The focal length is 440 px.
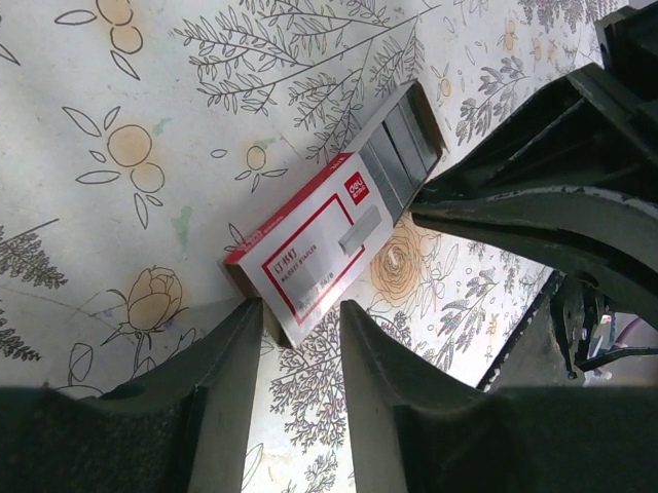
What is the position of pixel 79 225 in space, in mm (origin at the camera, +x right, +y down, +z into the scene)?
(-64, -5, 111)

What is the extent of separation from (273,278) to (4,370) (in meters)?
0.076

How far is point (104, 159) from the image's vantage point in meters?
0.115

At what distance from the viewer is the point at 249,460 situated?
0.493ft

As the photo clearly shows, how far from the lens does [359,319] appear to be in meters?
0.120

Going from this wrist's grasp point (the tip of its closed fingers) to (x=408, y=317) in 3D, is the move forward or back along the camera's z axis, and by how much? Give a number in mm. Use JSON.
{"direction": "forward", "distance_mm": 67}

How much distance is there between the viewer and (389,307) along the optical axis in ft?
0.670

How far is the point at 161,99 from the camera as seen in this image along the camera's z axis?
0.126 m

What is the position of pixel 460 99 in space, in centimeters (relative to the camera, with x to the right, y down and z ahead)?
(7.2, -8.1, 24.6)

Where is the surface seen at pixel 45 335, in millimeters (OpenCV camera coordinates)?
(-70, 22, 106)

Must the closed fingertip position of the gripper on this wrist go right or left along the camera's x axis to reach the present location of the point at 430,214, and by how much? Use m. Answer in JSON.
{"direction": "right", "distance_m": 0.053}

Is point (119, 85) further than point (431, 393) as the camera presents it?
Yes

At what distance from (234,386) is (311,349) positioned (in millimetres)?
75

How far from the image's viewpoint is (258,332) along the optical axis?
0.145m

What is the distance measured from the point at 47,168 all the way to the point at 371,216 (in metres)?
0.113

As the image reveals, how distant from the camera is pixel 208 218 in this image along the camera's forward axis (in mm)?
137

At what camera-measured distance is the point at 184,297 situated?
0.132 metres

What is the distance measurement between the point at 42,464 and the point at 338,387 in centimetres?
15.7

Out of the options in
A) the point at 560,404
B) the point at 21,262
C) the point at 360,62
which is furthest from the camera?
the point at 360,62

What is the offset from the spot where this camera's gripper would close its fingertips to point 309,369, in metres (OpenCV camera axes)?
(0.002, 0.027, 0.021)

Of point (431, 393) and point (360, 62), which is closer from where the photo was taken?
point (431, 393)

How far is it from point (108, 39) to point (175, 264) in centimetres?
6.4

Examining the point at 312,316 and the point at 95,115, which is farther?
the point at 312,316

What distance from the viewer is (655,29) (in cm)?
14.5

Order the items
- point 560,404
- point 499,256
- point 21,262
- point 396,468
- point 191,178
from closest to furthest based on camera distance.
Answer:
point 560,404 → point 396,468 → point 21,262 → point 191,178 → point 499,256

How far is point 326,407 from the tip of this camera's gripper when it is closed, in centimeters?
5.3

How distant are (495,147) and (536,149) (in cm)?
2.4
